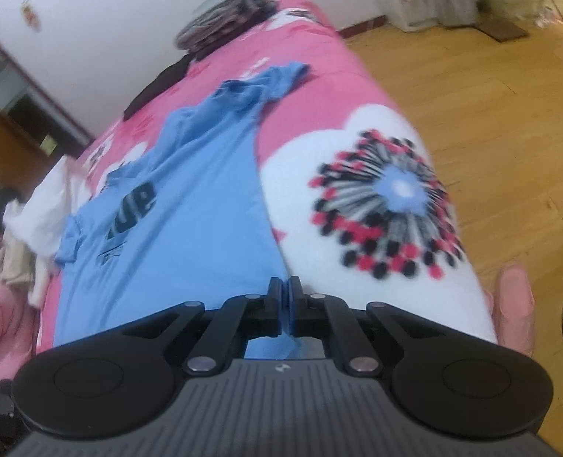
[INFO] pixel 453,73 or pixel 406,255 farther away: Pixel 453,73.
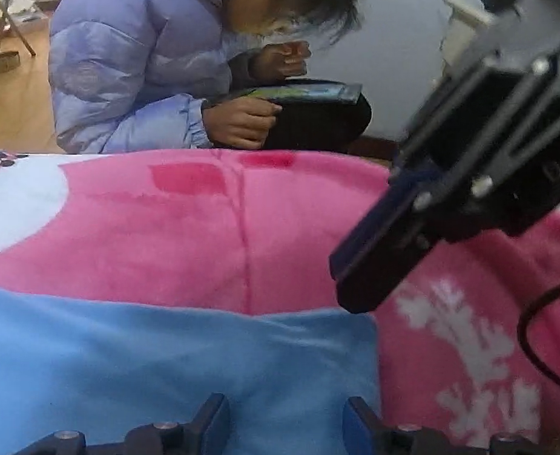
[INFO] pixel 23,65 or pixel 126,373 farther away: Pixel 23,65.
